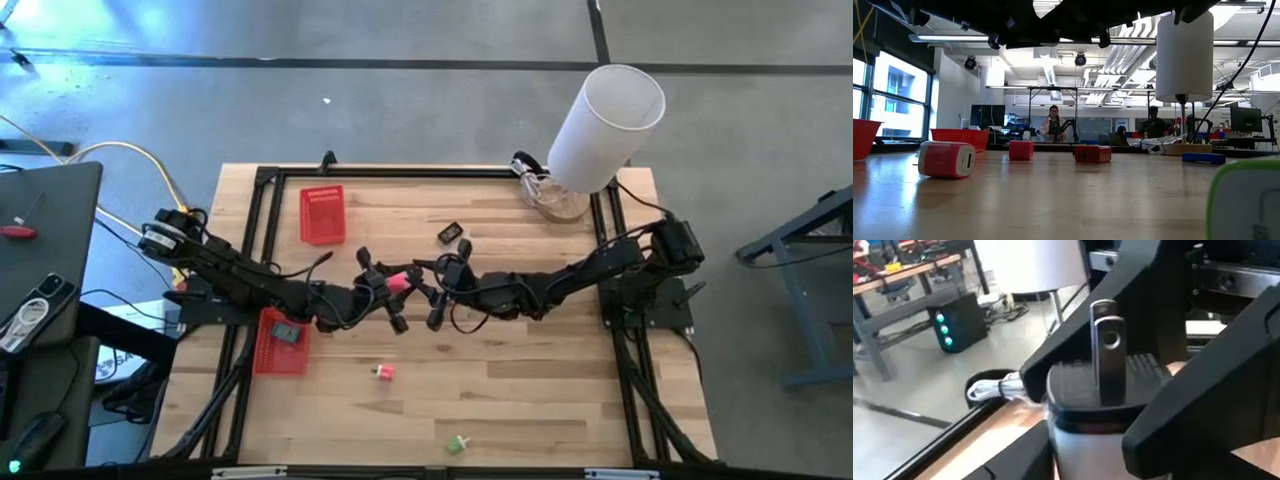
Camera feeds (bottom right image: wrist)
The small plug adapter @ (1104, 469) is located 28 millimeters from the end effector's fingertips.
